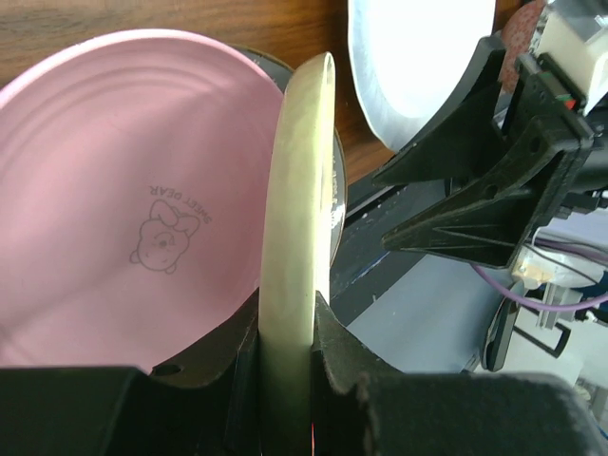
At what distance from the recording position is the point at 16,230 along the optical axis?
14.7 centimetres

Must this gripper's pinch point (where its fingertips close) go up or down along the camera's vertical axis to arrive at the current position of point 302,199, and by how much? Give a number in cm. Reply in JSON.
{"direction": "up", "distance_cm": 3.3}

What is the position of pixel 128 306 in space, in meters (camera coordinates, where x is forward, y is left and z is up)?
(0.195, 0.096, -0.040)

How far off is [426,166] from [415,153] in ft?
0.054

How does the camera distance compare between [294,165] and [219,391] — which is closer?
[219,391]

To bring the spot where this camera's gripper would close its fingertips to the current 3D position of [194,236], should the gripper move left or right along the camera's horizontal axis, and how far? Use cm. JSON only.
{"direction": "left", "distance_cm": 5.9}

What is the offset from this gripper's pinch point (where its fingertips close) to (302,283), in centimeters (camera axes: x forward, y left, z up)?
(-5.4, -0.6, 1.1)

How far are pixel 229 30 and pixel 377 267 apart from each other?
270 mm

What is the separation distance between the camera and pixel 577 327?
1965mm

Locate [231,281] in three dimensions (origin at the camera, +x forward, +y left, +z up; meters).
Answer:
(0.223, 0.047, -0.030)

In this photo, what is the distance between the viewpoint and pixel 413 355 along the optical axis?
544 mm

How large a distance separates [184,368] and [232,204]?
15.6 centimetres

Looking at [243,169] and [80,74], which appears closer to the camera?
[80,74]

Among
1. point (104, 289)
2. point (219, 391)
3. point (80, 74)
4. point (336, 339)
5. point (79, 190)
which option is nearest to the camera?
point (219, 391)

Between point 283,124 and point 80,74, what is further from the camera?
point 80,74

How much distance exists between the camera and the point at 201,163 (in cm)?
20.2

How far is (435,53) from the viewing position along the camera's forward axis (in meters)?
0.342

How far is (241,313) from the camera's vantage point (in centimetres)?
10.7

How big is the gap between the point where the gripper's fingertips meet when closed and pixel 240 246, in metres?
0.083

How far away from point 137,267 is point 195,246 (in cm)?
3.3

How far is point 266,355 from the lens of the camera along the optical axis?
0.094 metres

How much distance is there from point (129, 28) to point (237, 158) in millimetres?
80

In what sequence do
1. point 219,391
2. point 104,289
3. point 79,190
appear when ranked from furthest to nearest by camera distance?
point 104,289 → point 79,190 → point 219,391

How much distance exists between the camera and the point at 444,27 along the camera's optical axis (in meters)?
0.335

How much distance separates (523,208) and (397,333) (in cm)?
31.5

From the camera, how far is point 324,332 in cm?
9.4

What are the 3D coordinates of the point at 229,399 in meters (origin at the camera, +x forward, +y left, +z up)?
(0.060, 0.013, -0.028)
